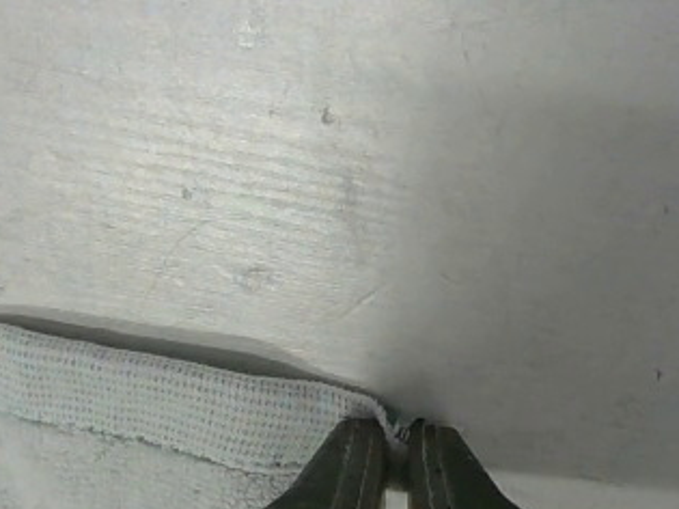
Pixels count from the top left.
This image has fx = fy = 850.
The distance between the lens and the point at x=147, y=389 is 15.2 centimeters.
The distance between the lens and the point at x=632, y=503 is 14.4 centimeters.
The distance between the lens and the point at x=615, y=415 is 13.7 centimeters.
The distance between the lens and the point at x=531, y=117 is 11.9 centimeters.
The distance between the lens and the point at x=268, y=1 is 12.0 centimeters.
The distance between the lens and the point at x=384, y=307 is 13.7 centimeters.
